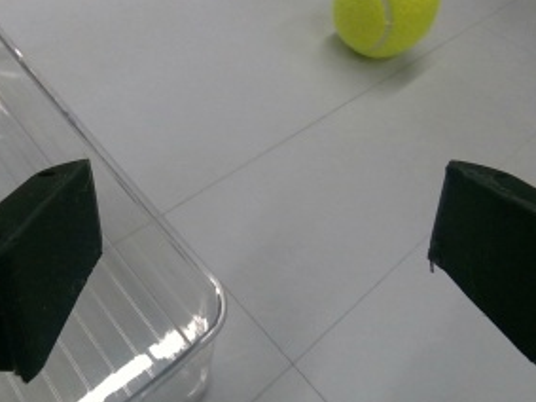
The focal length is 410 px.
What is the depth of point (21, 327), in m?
0.069
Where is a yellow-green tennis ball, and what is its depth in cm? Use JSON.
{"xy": [383, 18], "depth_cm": 24.7}
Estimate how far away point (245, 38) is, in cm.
28.8
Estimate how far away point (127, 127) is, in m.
0.225
